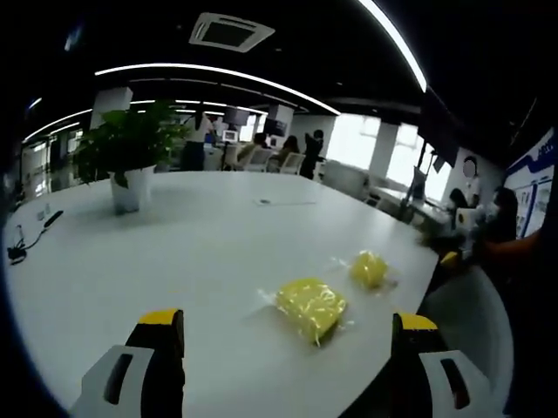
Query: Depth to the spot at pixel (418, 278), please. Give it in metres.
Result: Around 0.404 m.
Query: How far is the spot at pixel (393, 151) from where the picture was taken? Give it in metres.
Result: Around 4.202 m.
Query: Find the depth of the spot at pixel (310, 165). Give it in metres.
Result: Around 3.595 m.
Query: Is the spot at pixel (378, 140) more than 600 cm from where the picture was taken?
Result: No.
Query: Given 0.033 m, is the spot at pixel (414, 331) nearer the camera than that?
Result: No.
